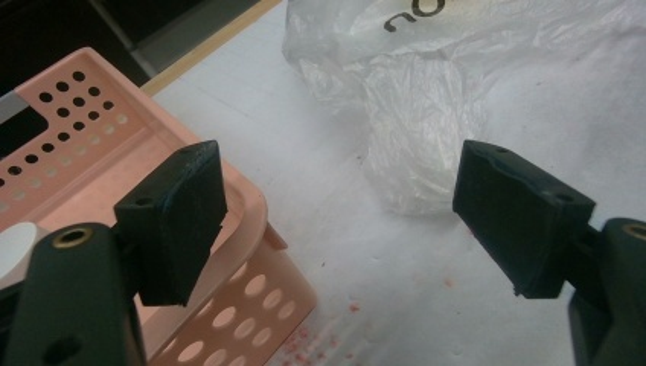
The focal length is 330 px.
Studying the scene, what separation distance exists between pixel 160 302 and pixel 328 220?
12.4 cm

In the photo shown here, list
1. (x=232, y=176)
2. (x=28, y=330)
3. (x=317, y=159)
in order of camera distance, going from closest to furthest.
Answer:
(x=28, y=330), (x=232, y=176), (x=317, y=159)

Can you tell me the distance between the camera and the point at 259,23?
0.404 m

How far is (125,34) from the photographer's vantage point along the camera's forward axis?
1.380m

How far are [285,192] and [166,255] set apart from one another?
146mm

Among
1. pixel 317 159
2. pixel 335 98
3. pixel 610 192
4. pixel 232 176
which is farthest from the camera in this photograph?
pixel 335 98

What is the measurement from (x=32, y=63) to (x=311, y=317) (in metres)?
1.696

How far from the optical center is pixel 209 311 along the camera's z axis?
0.355 ft

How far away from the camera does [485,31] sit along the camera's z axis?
257 mm

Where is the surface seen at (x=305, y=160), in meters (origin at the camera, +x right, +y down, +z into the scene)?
(-0.013, -0.016, 0.230)

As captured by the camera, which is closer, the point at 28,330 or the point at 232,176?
the point at 28,330

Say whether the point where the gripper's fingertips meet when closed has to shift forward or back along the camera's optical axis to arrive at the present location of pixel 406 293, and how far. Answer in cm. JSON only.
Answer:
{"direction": "forward", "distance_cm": 4.7}

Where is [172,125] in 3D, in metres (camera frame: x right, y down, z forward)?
(-0.068, -0.026, 0.149)

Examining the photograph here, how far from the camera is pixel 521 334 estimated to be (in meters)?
0.131

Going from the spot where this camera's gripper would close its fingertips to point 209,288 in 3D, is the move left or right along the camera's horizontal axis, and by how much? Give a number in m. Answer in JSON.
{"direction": "left", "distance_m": 0.036}

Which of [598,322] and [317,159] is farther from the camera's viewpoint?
[317,159]

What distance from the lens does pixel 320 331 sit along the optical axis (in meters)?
0.156

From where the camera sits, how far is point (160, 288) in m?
0.075

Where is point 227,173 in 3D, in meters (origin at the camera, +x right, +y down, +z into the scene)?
(-0.031, -0.003, 0.106)

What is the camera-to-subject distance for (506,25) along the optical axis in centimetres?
25.3

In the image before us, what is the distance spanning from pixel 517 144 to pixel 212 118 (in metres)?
0.244

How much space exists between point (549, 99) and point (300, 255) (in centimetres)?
17.4

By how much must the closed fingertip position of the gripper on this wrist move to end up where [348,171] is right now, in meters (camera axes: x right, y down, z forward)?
(0.011, -0.003, 0.104)

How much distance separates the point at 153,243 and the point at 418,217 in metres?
0.138

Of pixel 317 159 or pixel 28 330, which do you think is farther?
pixel 317 159

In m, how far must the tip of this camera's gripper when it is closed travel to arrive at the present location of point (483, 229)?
0.047

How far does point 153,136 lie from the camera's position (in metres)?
0.308
